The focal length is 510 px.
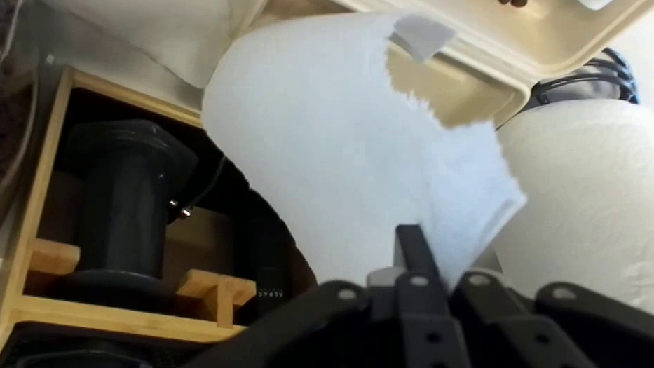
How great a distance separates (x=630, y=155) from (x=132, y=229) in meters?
0.362

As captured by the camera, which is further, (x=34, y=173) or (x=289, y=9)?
(x=289, y=9)

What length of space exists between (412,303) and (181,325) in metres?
0.240

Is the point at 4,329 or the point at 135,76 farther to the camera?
the point at 135,76

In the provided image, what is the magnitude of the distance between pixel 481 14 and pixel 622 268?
199 mm

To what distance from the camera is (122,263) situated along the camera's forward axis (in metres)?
0.332

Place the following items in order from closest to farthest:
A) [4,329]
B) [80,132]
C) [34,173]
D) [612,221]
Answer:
1. [4,329]
2. [34,173]
3. [612,221]
4. [80,132]

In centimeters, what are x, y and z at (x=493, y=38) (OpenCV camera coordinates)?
(12.0, -10.5, 37.8)

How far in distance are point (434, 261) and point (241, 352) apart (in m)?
0.063

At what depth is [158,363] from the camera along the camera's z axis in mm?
331

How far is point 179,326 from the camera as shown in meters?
0.317

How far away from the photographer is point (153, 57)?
1.231ft

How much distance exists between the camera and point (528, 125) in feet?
1.362

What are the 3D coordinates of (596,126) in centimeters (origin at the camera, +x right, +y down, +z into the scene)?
(20.7, -4.4, 39.9)

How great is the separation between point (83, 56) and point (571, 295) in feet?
1.184

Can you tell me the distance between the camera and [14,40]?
0.270m

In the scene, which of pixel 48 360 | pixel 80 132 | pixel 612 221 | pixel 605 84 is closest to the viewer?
pixel 48 360

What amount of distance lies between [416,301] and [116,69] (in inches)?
13.29

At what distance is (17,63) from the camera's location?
11.07 inches

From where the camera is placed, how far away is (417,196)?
0.167 meters

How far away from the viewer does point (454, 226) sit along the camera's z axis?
156 mm

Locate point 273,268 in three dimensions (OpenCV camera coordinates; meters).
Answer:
(-0.045, 0.072, 0.432)
